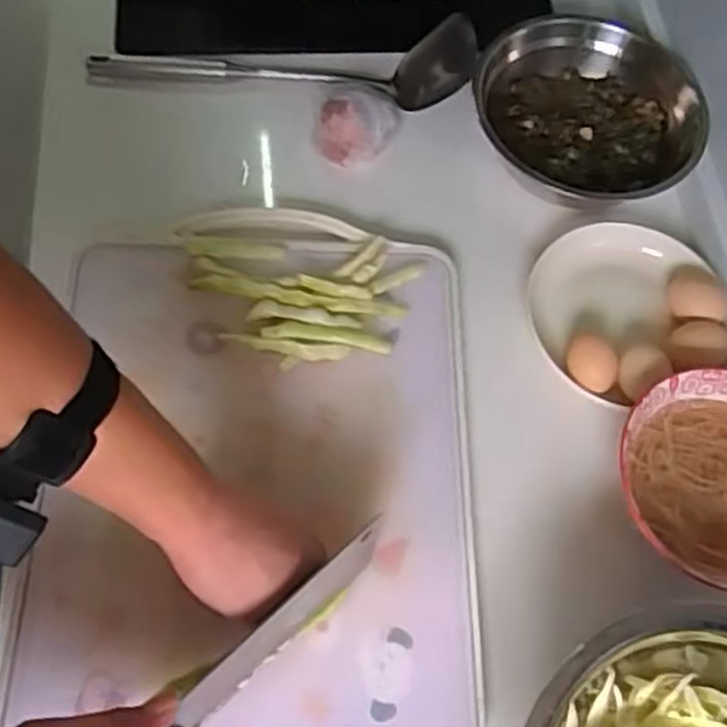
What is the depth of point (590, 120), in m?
0.706
